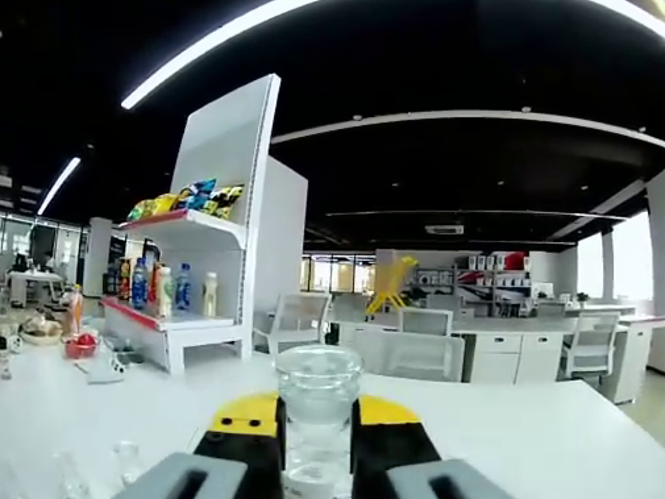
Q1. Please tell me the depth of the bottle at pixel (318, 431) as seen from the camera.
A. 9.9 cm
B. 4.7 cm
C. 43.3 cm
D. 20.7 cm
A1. A

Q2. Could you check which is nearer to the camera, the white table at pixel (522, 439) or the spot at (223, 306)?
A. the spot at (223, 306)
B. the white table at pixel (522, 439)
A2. B

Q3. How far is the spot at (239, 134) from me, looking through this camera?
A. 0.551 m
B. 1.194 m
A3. B

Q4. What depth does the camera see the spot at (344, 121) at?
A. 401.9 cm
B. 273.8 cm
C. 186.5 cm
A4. B

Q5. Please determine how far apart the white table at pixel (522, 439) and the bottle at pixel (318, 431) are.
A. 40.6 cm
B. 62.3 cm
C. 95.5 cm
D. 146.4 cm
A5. B

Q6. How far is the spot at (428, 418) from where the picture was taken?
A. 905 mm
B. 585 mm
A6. B

